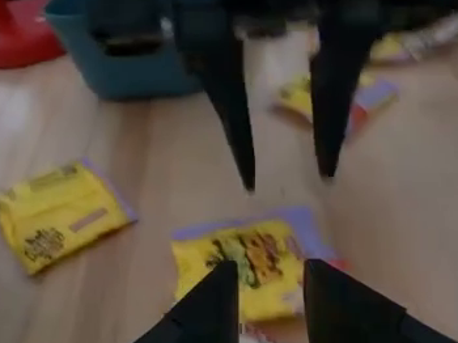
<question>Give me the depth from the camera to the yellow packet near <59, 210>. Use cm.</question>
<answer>26 cm</answer>
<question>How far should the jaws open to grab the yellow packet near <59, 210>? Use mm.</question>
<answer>71 mm</answer>
